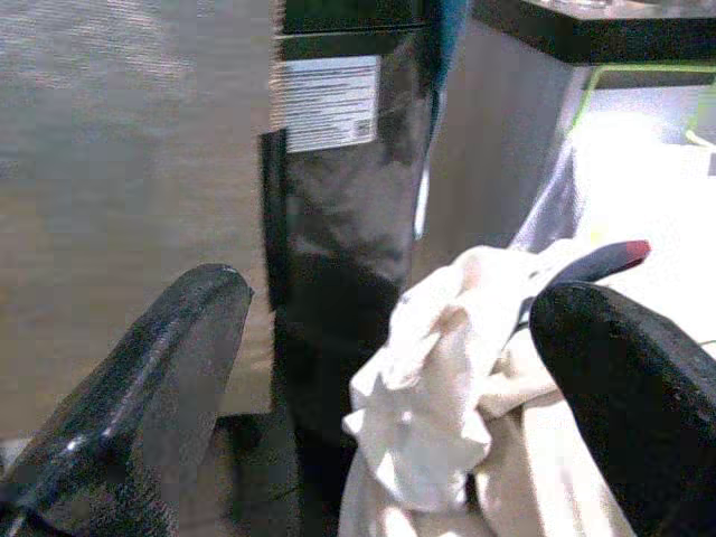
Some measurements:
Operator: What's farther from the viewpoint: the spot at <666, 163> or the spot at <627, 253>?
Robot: The spot at <666, 163>.
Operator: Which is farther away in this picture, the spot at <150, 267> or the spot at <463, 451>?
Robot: The spot at <150, 267>.
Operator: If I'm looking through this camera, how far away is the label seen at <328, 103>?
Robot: Around 24 centimeters.
